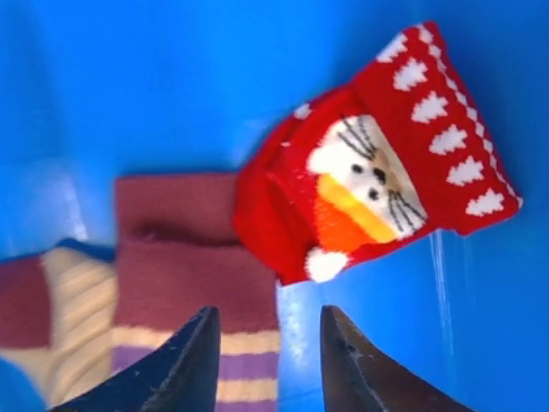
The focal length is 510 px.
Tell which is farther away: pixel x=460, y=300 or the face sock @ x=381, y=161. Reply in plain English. Given pixel x=460, y=300 and the face sock @ x=381, y=161, the farther one from the lens is pixel x=460, y=300.
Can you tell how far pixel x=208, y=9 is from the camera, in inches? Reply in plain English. Pixel x=208, y=9 lies at roughly 9.0 inches from the camera.
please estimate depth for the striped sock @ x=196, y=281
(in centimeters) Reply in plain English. The camera sees the striped sock @ x=196, y=281 at a depth of 22.8 centimeters.
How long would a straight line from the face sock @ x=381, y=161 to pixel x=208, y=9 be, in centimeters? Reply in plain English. Pixel x=208, y=9 lies at a distance from the face sock @ x=381, y=161 of about 10.0 centimeters.
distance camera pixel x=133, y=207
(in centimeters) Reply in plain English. The z-distance from the camera to pixel x=133, y=207 is 23.0 centimeters.
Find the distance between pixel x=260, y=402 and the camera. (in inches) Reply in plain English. The z-distance from the camera to pixel x=260, y=402 is 8.7 inches.
